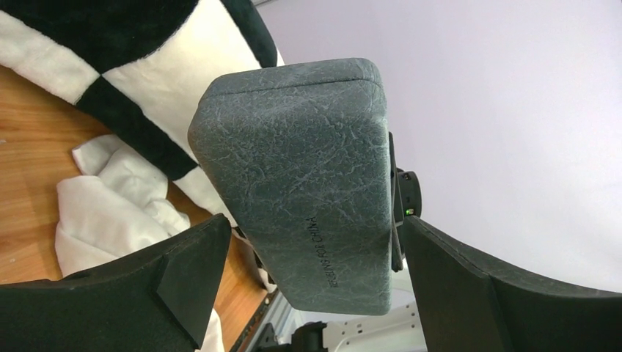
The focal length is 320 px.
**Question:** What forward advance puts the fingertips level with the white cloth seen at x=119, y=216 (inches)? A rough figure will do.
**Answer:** Close to 3 in.

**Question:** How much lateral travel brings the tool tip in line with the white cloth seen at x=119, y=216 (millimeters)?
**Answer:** Around 187 mm left.

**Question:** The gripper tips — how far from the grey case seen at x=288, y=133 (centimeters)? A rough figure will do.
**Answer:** Close to 6 cm.

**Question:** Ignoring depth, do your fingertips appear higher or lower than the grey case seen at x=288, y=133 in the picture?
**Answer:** The fingertips are lower in the picture.

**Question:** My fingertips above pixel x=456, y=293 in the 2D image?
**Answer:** Yes.

